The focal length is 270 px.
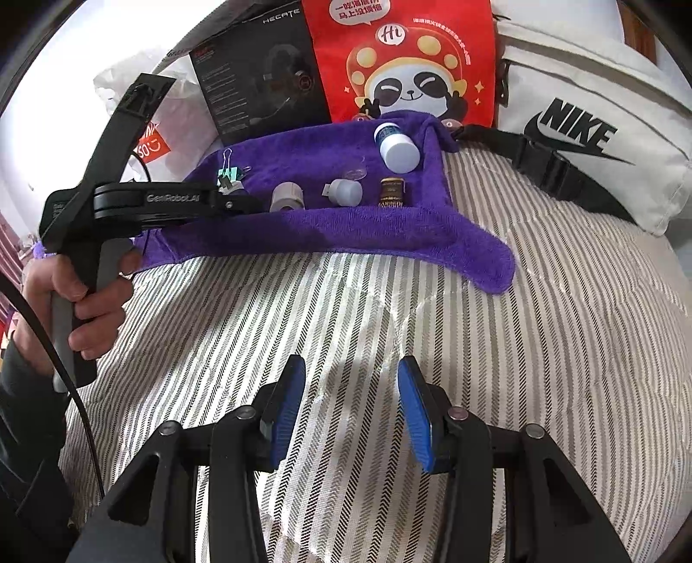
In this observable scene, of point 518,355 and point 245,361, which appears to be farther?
point 245,361

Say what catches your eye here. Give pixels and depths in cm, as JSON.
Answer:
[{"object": "striped bedding", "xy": [431, 347], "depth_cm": 14.0}]

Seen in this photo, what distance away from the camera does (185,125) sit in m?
0.318

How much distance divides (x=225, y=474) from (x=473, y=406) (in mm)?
112

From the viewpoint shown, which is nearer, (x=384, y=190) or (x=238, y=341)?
(x=238, y=341)

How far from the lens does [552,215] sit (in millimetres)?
187

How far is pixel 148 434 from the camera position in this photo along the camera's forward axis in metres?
0.126

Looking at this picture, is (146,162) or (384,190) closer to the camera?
(384,190)

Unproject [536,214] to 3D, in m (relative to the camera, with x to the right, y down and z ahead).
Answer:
(0.167, -0.073, 0.191)

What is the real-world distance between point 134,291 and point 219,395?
0.643 feet

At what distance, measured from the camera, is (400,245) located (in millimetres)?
171

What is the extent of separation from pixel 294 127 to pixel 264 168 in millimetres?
98

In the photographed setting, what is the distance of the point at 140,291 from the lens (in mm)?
225

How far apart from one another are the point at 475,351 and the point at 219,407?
0.152 metres

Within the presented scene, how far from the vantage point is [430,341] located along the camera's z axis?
142 mm

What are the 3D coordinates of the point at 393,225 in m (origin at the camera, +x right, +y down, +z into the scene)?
(0.025, -0.042, 0.159)

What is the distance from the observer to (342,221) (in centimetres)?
16.6

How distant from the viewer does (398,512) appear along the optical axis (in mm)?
89
